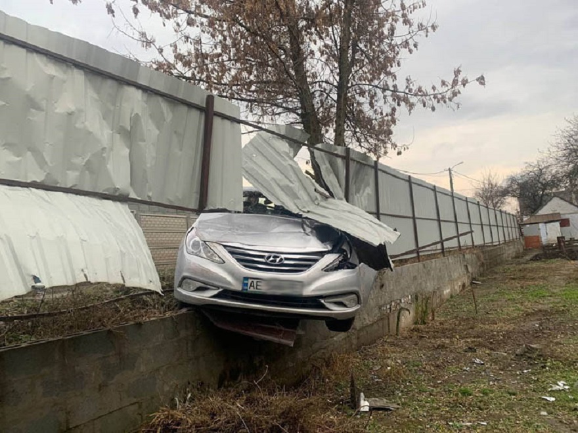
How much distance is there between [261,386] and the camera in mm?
4289

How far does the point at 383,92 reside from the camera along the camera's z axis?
1215cm

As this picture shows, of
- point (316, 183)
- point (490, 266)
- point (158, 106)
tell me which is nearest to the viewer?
point (158, 106)

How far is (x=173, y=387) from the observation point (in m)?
3.59

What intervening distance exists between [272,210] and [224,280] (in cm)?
176

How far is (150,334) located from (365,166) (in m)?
5.86

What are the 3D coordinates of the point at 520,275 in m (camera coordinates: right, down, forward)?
(8.20, 2.08, 15.94)

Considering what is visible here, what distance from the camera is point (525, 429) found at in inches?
138

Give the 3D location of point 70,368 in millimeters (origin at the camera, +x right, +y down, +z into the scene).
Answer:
(-1385, 965, 2854)

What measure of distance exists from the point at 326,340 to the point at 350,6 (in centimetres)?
847

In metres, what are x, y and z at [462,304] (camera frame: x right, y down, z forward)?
(4.09, 2.07, 10.60)

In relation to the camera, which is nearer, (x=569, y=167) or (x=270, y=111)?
(x=270, y=111)

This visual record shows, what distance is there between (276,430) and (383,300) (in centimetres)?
438

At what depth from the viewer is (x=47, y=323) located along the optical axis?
3.17m

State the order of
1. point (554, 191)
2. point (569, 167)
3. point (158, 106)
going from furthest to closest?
point (554, 191) > point (569, 167) > point (158, 106)

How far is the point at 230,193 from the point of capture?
4934 millimetres

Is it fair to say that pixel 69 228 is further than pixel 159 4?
No

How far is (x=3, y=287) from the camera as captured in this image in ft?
8.18

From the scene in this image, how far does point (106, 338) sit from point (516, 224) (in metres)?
40.5

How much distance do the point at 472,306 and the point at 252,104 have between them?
23.1 feet

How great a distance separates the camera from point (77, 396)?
2.86m

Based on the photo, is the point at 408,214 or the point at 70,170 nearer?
the point at 70,170

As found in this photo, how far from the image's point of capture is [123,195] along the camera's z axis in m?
3.82
